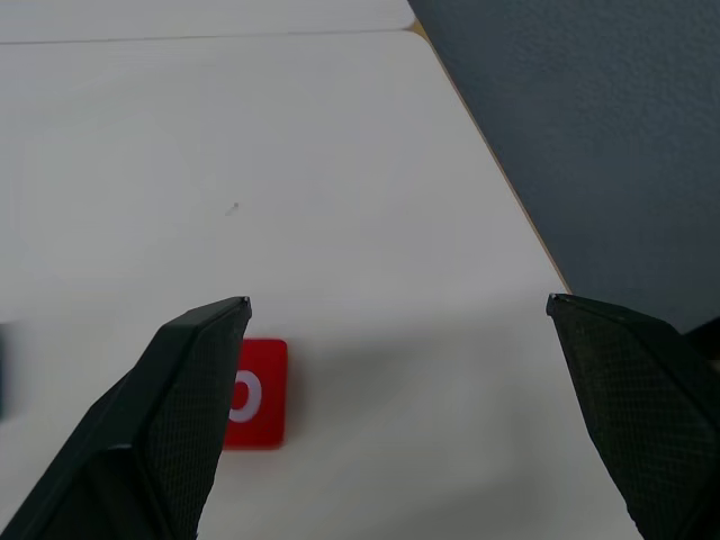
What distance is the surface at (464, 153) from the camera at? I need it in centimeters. 20.8cm.
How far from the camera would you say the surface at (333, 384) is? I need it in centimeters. 13.8cm.
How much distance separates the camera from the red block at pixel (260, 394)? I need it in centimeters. 12.2cm.
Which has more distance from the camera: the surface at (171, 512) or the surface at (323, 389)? The surface at (323, 389).
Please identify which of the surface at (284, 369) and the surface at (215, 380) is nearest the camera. The surface at (215, 380).
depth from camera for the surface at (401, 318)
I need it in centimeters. 15.2cm.
